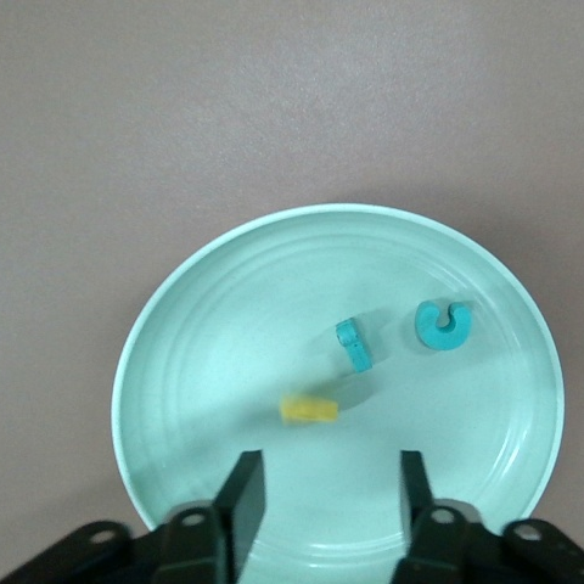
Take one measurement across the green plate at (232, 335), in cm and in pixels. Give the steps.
Real size ≈ 19.3 cm
Edges: (113, 394), (562, 394)
Size in pixels = 562 − 113 = 449 px
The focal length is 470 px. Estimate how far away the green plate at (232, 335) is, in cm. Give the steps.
Distance from the camera = focal length × real size ÷ size in pixels = 470 × 19.3 ÷ 449 = 20.2 cm
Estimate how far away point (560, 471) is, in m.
0.250
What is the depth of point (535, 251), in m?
0.223
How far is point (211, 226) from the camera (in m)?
0.210
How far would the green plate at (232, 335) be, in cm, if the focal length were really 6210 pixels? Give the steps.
Distance from the camera = focal length × real size ÷ size in pixels = 6210 × 19.3 ÷ 449 = 266.9 cm
